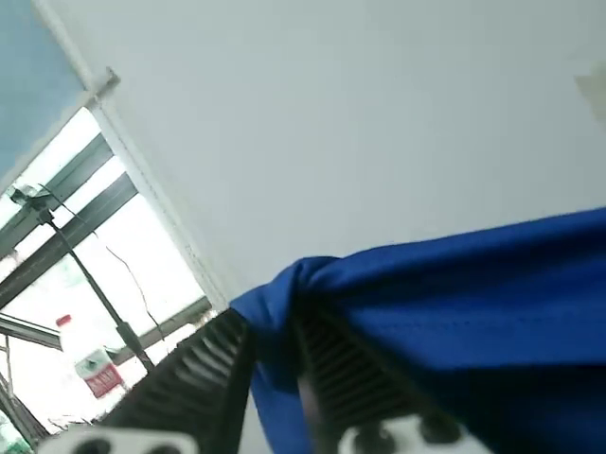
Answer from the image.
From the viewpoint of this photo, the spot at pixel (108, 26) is 70 cm away.
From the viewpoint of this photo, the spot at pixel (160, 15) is 66 cm away.
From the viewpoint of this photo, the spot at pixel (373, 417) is 8 cm away.
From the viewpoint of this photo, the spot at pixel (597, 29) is 50 cm away.
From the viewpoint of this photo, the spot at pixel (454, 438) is 7 cm away.
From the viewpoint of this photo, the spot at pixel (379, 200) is 61 cm away.
